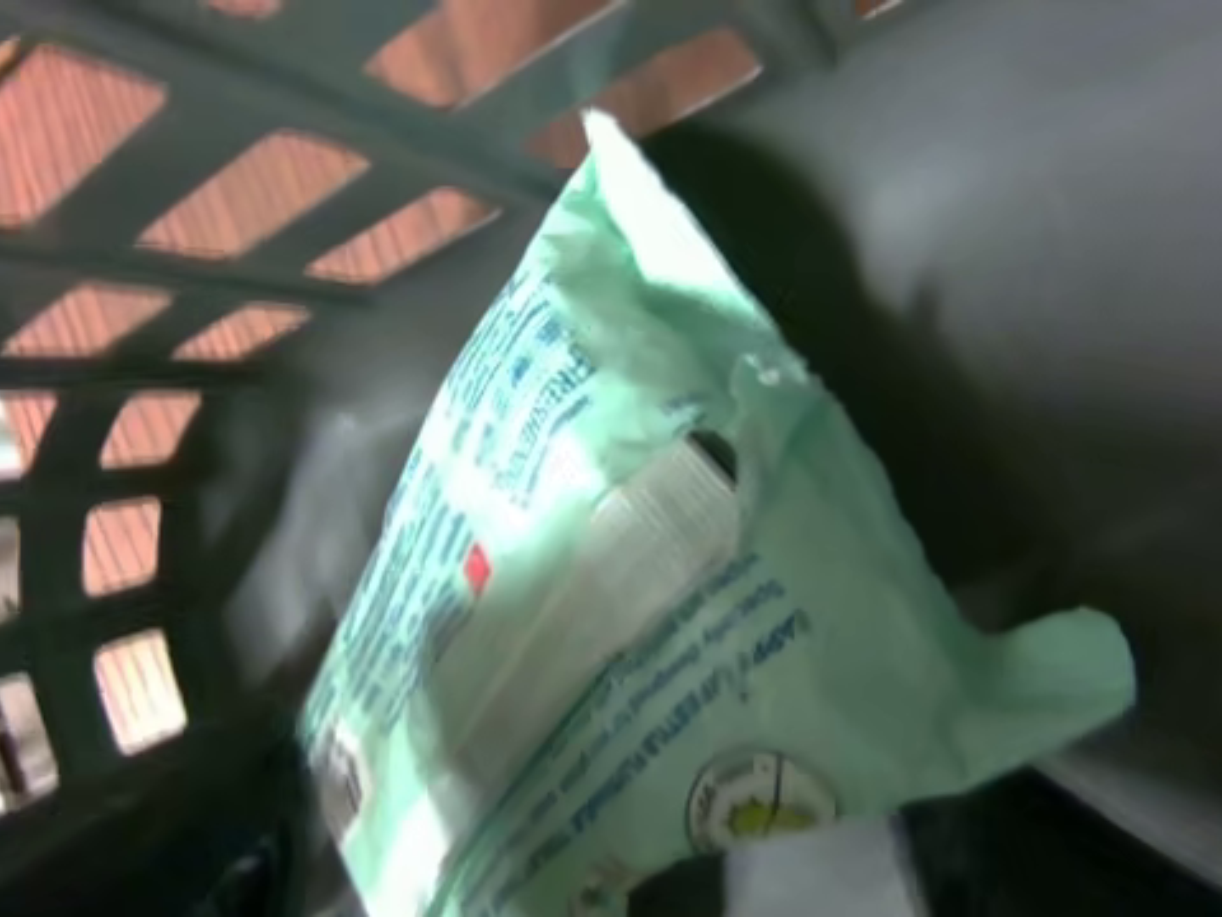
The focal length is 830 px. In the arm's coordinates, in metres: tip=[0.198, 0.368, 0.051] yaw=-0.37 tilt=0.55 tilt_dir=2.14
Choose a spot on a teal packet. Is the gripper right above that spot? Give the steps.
Teal packet: at (660, 671)
Where the gripper would land: (587, 753)
Error right in the picture ≈ 0.016 m
Error up in the picture ≈ 0.019 m
Picture right, in the arm's axes = (cos(yaw), sin(yaw)) = (cos(-0.37), sin(-0.37)) = (0.932, -0.362)
Picture up, in the arm's axes = (-sin(yaw), cos(yaw)) = (0.362, 0.932)
Move = error right * picture right + error up * picture up = 0.016 * (0.932, -0.362) + 0.019 * (0.362, 0.932) = (0.022, 0.012) m
New position = tip + move = (0.198, 0.368) + (0.022, 0.012) = (0.220, 0.380) m
Length of the move = sqrt(0.022^2 + 0.012^2) = 0.025 m
Lined up (within 0.02 m)? 0.025 >= 0.02, so no
